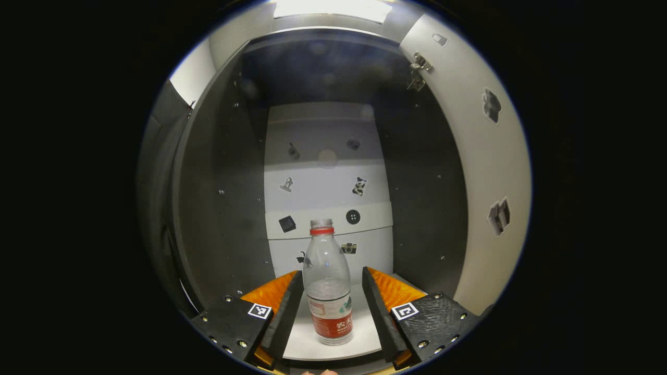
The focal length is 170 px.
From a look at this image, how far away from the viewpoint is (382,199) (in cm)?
44.3

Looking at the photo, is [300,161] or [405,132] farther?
[300,161]

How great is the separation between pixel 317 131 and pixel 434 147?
0.32m

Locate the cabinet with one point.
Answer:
(219, 208)

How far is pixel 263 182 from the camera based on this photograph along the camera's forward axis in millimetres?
405

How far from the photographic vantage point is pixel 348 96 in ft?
1.41

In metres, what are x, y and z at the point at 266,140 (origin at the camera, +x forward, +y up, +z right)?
(0.417, 0.153, -0.178)

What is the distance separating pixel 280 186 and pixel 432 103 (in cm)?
39.9

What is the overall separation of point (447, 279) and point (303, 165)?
44.0 cm

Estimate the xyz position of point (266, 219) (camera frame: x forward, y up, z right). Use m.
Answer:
(0.402, -0.086, -0.166)

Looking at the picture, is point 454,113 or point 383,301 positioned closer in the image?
point 383,301

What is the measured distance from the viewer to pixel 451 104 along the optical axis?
0.529 feet

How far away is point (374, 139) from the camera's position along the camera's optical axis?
462 mm

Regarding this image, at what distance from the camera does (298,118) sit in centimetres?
43.8

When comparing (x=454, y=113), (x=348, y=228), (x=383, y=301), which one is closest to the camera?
(x=383, y=301)

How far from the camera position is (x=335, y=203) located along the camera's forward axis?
43.4 centimetres

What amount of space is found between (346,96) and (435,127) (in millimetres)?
325

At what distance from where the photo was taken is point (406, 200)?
1.124ft

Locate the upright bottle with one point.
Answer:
[326,289]
